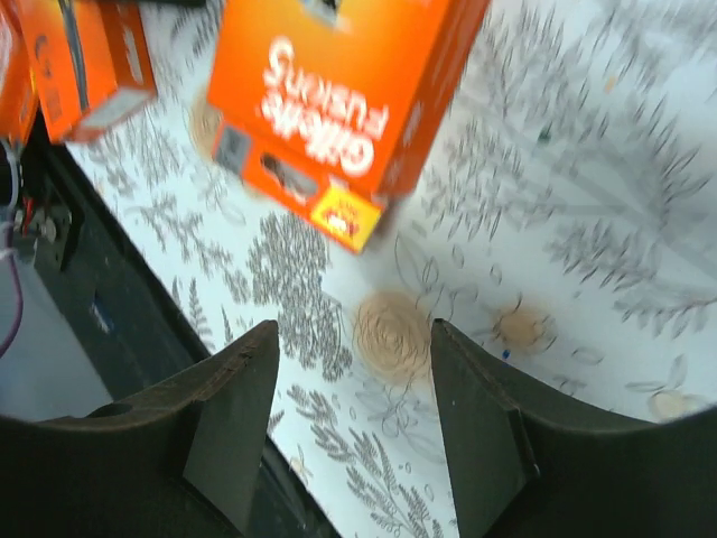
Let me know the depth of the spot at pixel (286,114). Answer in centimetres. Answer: Maybe 17.1 cm.
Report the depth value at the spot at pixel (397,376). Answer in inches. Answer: 7.5 in from the camera.
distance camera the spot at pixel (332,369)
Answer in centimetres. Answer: Maybe 21.1 cm.
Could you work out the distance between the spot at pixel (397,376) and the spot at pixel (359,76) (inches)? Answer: 4.7 in or so.
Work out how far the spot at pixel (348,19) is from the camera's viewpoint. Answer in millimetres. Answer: 148 mm.
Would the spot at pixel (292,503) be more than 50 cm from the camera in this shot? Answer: No
